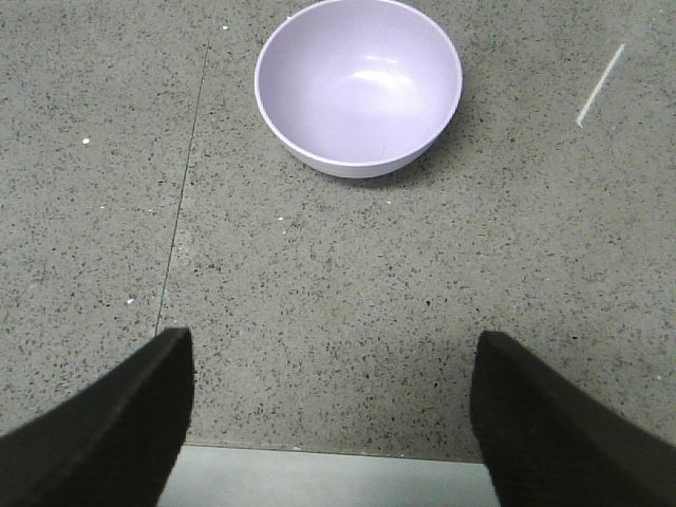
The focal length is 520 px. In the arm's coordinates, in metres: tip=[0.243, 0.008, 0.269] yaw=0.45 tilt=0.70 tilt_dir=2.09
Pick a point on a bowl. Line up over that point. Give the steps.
Bowl: pixel (357, 79)
Going straight down, the gripper lands at: (350, 398)
Gap right in the picture ≈ 0.004 m
Gap up in the picture ≈ 0.226 m
Picture right, in the arm's axes = (cos(yaw), sin(yaw)) = (cos(0.45), sin(0.45)) = (0.900, 0.435)
Picture up, in the arm's axes = (-sin(yaw), cos(yaw)) = (-0.435, 0.900)
Move = gap right × picture right + gap up × picture up = 0.004 × (0.900, 0.435) + 0.226 × (-0.435, 0.900) = (-0.095, 0.205) m
New position = tip + move = (0.243, 0.008) + (-0.095, 0.205) = (0.148, 0.213) m
Length of the move = √((-0.095)² + 0.205²) = 0.226 m
Already lined up (within 0.02 m)? 0.226 ≥ 0.02, so no
